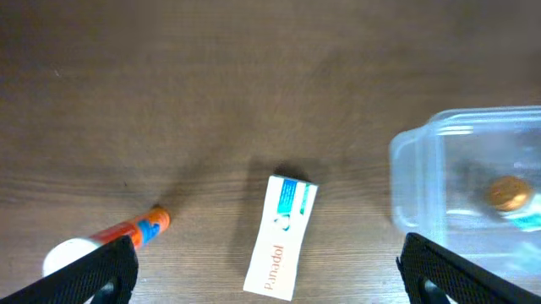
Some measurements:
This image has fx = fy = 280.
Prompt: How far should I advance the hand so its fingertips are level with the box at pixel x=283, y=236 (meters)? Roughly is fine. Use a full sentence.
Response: Depth-wise, along the approach, the box at pixel x=283, y=236 lies in front of the fingers by 0.14 m.

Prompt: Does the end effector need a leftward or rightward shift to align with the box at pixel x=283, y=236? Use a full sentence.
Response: The side of the gripper that the box at pixel x=283, y=236 is on is the right.

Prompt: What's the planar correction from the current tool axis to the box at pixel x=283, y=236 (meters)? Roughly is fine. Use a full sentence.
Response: Move the gripper 0.01 m to the right and 0.13 m down.

